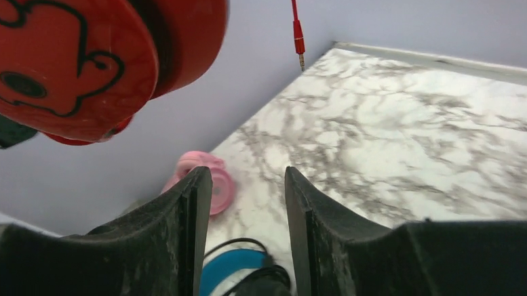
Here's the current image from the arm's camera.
Seen from the wrist camera, the red headset at (121,38) is offset from the fingertips by 2.6 centimeters left.
